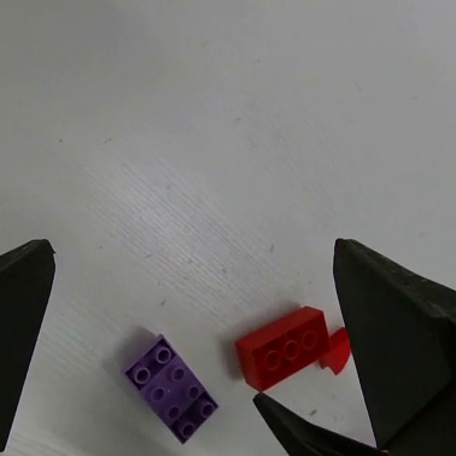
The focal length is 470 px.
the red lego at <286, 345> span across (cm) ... 3.6
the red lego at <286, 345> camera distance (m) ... 0.314
